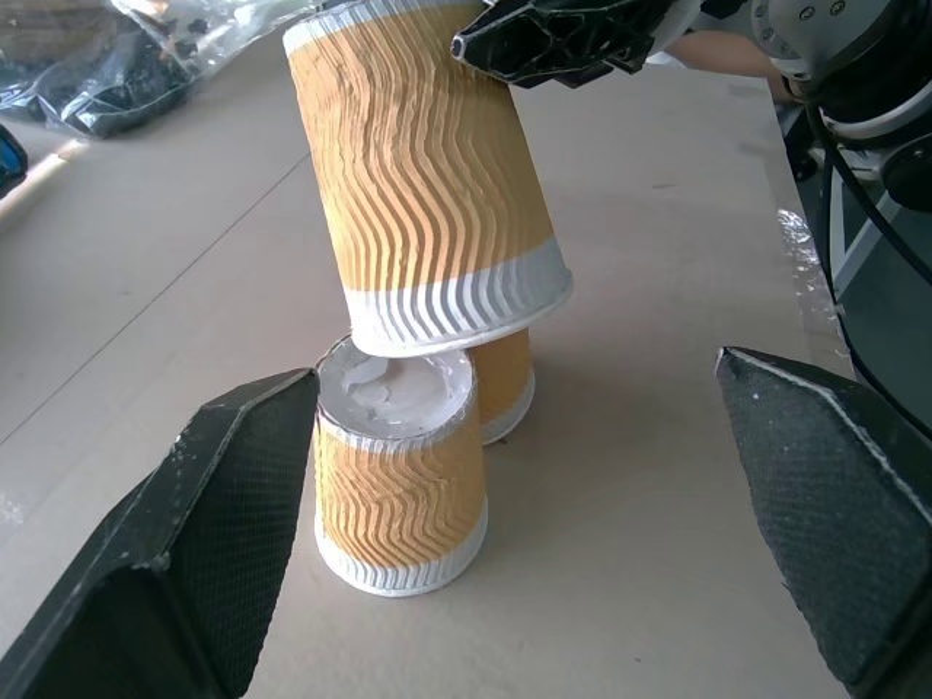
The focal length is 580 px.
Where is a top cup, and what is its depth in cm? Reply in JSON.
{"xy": [447, 251], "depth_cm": 15.0}
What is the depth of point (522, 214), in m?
0.16
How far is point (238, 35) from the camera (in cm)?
60.3
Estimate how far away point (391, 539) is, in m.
0.20
